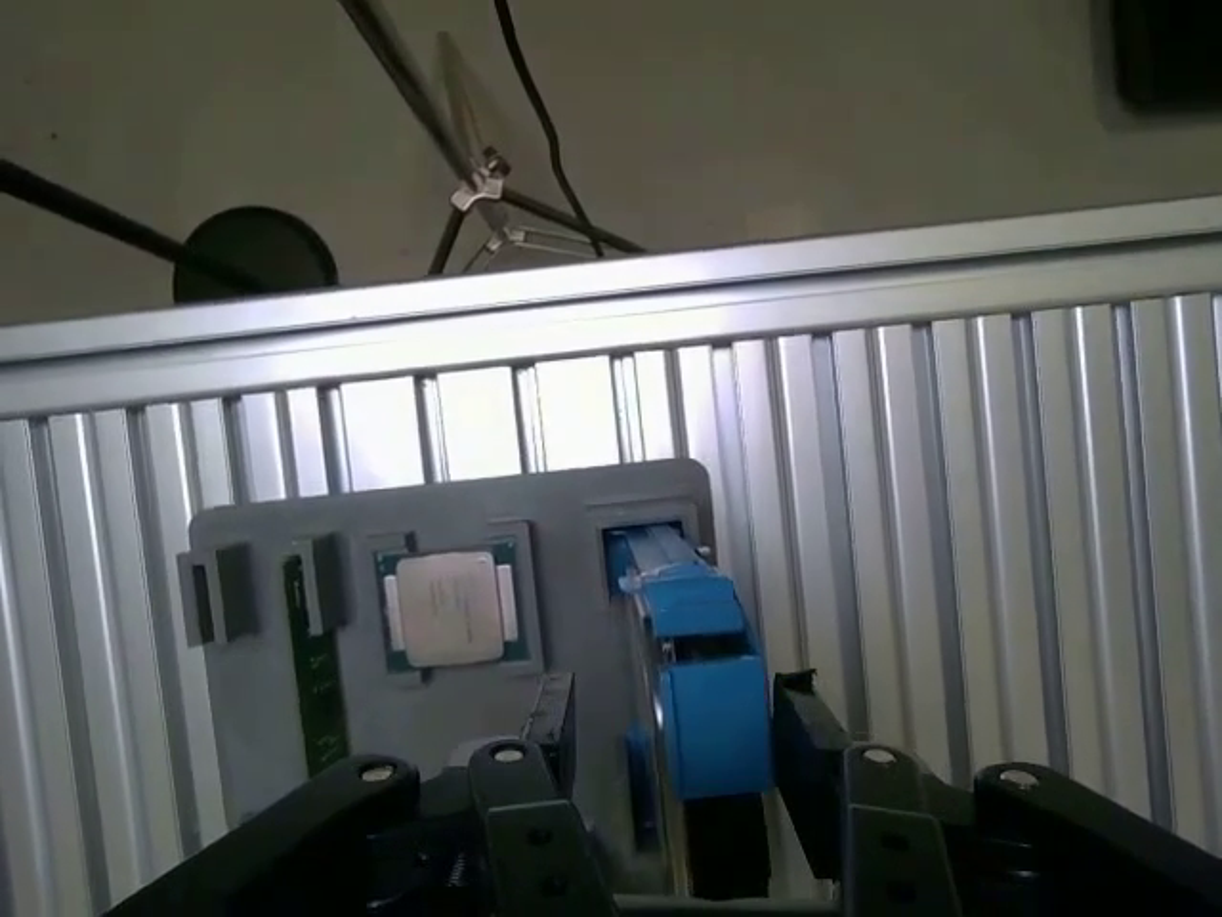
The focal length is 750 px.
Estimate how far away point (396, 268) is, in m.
1.11
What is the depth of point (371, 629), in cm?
29.3
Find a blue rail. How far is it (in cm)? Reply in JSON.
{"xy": [697, 667], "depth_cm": 14.0}
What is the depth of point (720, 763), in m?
0.14
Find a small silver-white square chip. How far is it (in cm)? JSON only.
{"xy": [443, 608], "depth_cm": 27.9}
